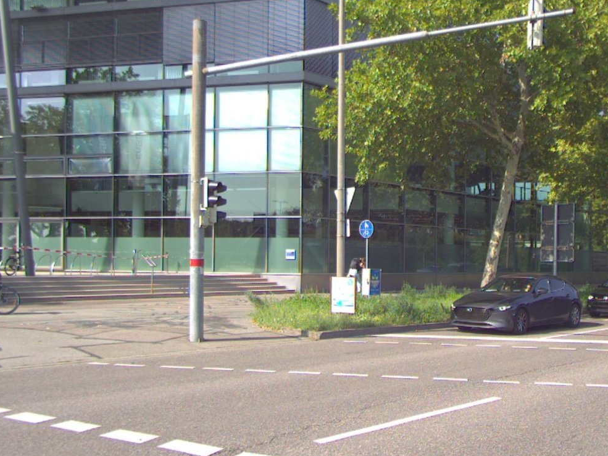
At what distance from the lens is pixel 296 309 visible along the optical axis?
48.1ft

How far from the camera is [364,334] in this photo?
13.2 m

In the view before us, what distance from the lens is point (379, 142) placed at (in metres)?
22.9

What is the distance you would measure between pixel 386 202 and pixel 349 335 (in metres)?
27.4

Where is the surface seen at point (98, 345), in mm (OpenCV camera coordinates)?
(-3686, 2045, 11110)

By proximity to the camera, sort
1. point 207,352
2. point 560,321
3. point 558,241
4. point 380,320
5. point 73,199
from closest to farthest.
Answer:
point 207,352 < point 380,320 < point 560,321 < point 558,241 < point 73,199

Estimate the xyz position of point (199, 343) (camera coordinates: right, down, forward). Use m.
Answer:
(-1.99, 2.14, 11.75)

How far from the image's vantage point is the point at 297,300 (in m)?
16.3

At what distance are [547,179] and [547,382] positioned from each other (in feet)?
83.2

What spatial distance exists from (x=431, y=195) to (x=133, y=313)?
34.8 m

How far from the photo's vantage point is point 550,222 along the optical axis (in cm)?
2415

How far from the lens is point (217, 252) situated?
40.8 meters

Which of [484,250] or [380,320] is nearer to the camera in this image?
[380,320]

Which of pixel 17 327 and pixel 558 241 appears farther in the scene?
pixel 558 241

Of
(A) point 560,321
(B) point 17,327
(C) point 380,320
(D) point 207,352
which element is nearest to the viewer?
(D) point 207,352

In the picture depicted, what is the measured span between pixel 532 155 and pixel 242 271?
43.9ft

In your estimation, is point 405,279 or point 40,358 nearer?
point 40,358

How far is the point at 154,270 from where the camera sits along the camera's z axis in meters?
25.0

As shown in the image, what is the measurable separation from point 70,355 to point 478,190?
121 ft

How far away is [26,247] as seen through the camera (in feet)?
80.0

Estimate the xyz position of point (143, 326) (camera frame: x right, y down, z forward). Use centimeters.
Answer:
(-346, 206, 1334)

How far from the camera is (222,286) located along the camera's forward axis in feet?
83.3

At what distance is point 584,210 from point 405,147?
43.9m
